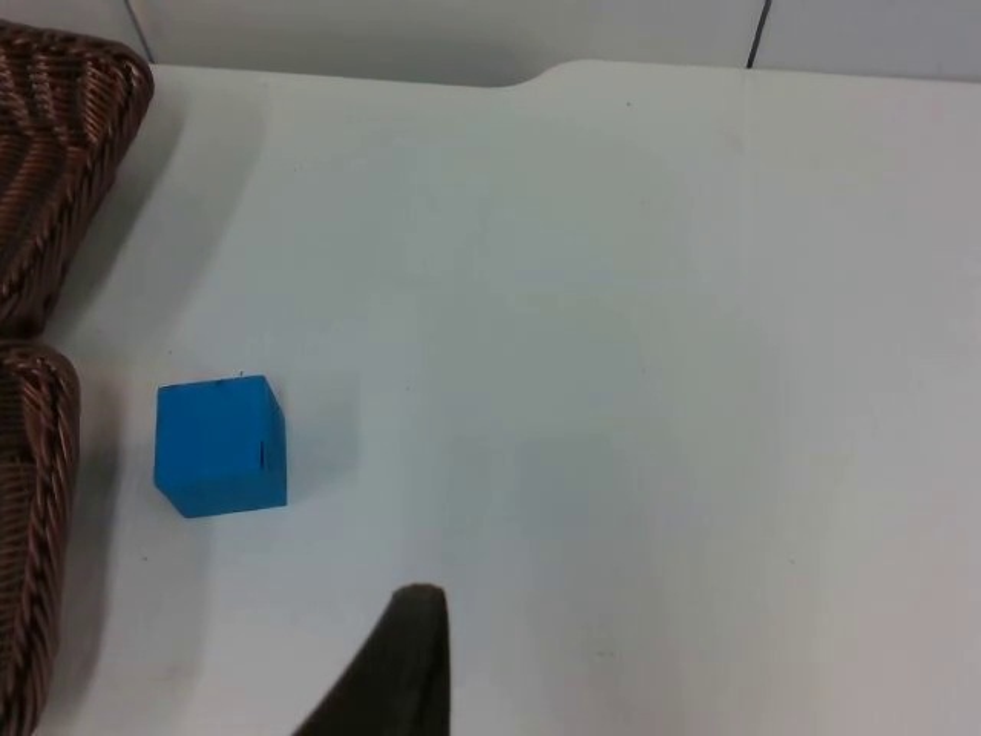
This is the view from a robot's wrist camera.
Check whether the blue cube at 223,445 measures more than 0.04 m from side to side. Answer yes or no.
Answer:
yes
